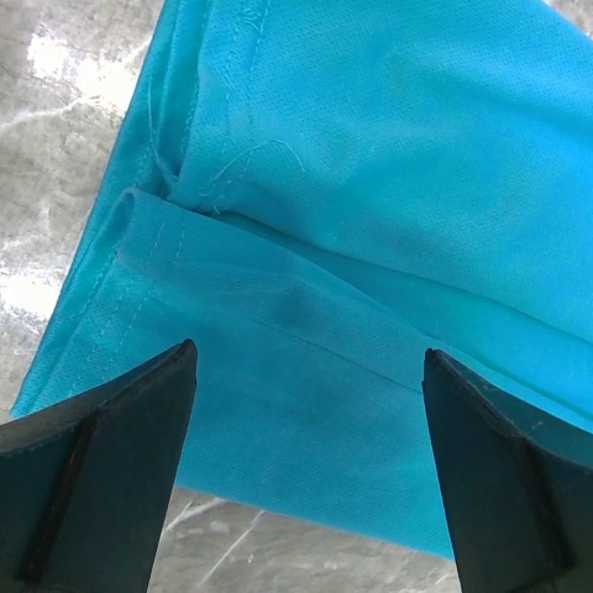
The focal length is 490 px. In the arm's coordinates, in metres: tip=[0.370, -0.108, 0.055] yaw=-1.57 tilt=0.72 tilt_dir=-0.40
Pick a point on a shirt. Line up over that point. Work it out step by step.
Shirt: at (429, 222)
Where the gripper would land: (284, 328)
Gap right in the image ≈ 0.059 m
Gap up in the image ≈ 0.038 m
Image right, in the arm's axes = (cos(yaw), sin(yaw)) = (cos(-1.57), sin(-1.57)) = (0.001, -1.000)
Image up, in the arm's axes = (-sin(yaw), cos(yaw)) = (1.000, 0.001)
Move = gap right * image right + gap up * image up = 0.059 * (0.001, -1.000) + 0.038 * (1.000, 0.001) = (0.038, -0.059) m
Target = tip + move = (0.370, -0.108) + (0.038, -0.059) = (0.408, -0.167) m
Length of the move = sqrt(0.038^2 + (-0.059)^2) = 0.070 m
Lined up before the move (within 0.02 m)? 0.070 >= 0.02, so no
